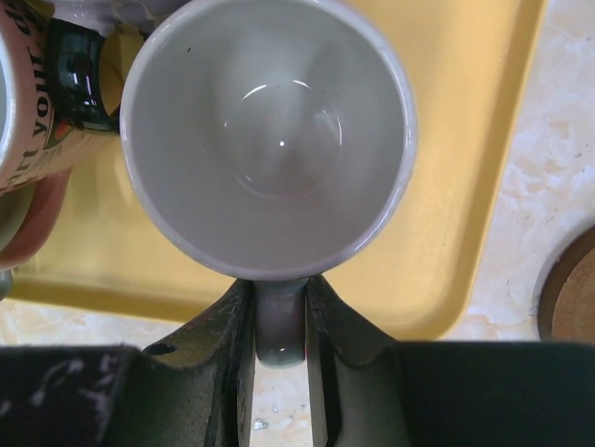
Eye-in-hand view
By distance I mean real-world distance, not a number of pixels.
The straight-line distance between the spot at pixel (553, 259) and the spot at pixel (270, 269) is 167 millimetres.
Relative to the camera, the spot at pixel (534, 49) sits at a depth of 163 millimetres.
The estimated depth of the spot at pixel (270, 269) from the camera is 107 millimetres.
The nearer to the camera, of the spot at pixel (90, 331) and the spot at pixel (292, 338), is the spot at pixel (292, 338).
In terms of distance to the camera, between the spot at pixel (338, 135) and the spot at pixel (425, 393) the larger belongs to the spot at pixel (338, 135).
